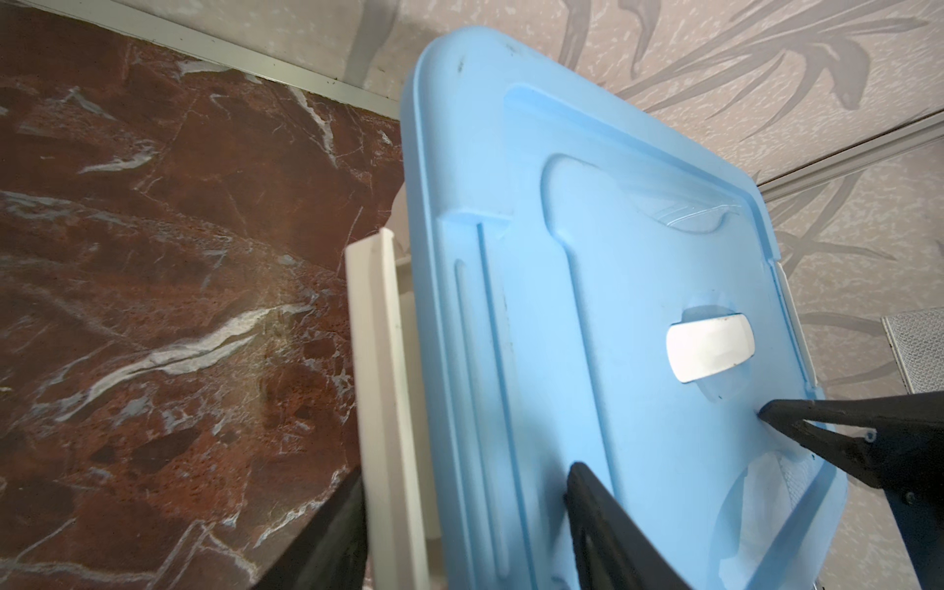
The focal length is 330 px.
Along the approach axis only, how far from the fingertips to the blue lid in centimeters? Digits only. 6.2
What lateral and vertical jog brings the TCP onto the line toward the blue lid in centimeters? 4.7 to the right; 5.0 up
